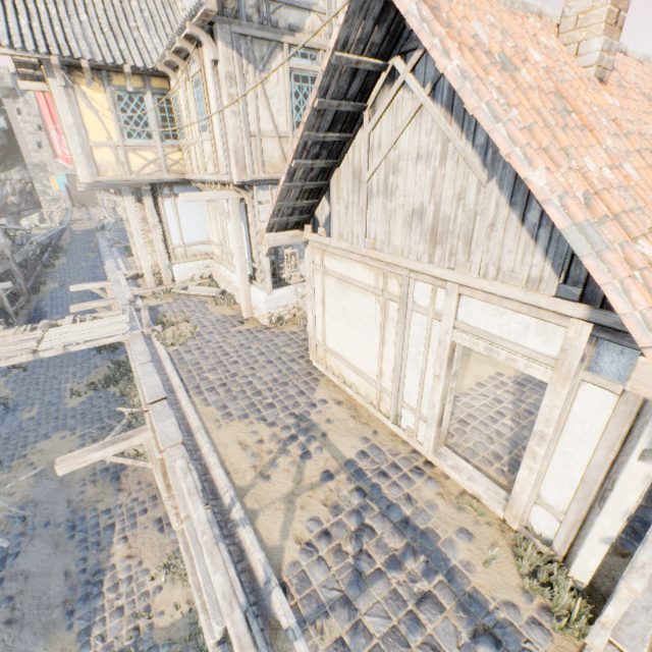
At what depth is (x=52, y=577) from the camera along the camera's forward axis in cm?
679

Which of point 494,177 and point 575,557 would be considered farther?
point 575,557

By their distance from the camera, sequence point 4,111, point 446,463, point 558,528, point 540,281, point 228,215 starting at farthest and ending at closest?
point 4,111 > point 228,215 > point 446,463 > point 558,528 > point 540,281

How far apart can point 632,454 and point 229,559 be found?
4247mm

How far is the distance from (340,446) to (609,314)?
13.6ft

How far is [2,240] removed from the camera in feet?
57.2

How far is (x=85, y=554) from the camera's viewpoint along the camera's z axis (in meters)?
7.18

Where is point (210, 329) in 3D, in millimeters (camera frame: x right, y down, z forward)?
(-3442, 106, 9703)

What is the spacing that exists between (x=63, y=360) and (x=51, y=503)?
8514mm

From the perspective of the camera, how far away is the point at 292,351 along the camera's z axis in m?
8.43

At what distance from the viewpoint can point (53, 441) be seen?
33.5 feet

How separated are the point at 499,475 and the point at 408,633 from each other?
2600mm

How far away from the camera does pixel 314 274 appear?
6828mm

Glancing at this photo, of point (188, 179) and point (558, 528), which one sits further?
point (188, 179)

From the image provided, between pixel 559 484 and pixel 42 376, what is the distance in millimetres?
17432

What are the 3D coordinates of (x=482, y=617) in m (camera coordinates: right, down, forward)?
(1.64, 3.06, 3.42)

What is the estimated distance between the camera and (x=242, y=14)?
700cm

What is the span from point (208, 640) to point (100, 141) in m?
12.2

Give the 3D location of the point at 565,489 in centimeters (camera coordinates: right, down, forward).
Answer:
(263, 180, 358)

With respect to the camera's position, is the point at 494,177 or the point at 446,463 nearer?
the point at 494,177

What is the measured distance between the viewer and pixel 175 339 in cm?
897

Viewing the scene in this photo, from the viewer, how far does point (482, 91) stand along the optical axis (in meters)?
2.38

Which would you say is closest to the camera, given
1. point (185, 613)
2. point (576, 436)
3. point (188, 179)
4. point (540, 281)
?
point (540, 281)
